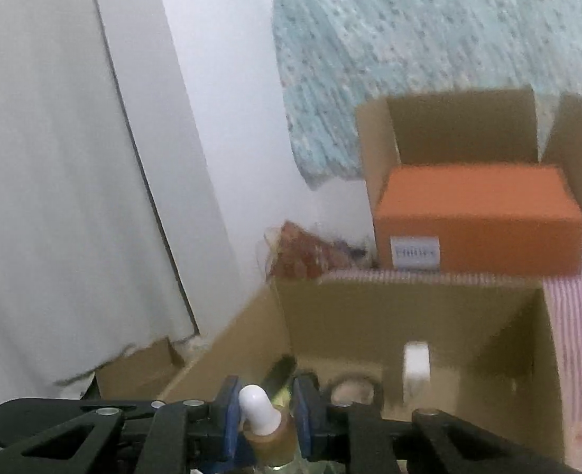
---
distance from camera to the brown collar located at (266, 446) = 11.6 cm
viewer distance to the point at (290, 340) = 47.0 cm
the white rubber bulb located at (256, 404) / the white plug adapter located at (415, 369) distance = 27.4 cm
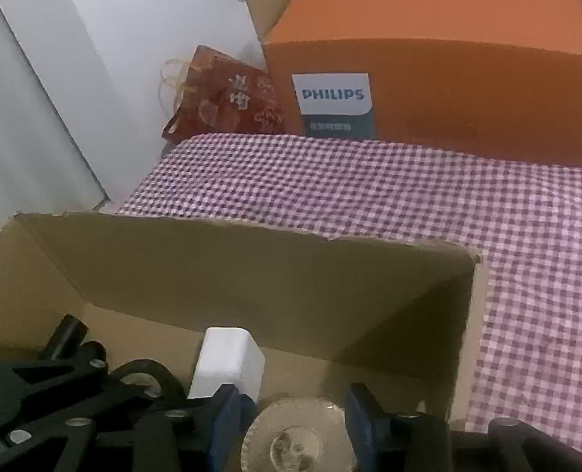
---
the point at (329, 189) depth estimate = 37.1 cm
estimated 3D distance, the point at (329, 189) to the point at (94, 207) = 112.3 cm
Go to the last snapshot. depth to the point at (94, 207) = 129.4 cm
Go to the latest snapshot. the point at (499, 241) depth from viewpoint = 29.1 cm
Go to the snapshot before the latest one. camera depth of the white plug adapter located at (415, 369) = 34.8 cm
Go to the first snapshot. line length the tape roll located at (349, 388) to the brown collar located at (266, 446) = 29.2 cm
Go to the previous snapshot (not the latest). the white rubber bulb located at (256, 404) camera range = 11.8 cm
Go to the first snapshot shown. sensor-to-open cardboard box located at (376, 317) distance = 40.7 cm
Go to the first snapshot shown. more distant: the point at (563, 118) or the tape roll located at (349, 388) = the point at (563, 118)
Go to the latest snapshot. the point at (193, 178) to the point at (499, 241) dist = 28.7 cm
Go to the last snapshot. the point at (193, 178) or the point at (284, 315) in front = the point at (284, 315)
